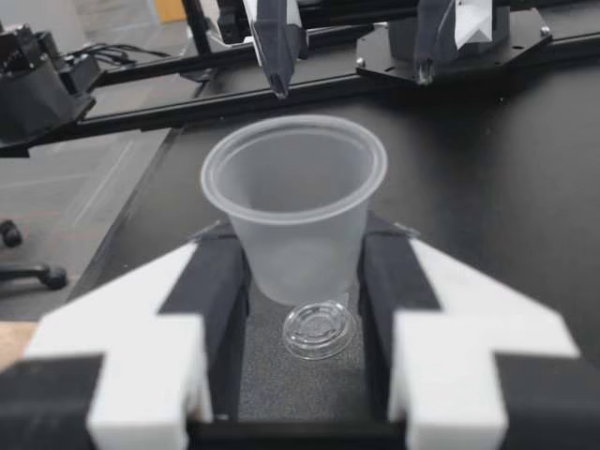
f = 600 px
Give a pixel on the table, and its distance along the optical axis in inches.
(x=298, y=392), 13.2 inches

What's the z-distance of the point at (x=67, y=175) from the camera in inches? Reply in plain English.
115.3 inches, roughly.

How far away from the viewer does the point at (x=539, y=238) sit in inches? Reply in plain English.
Estimated at 15.7 inches.

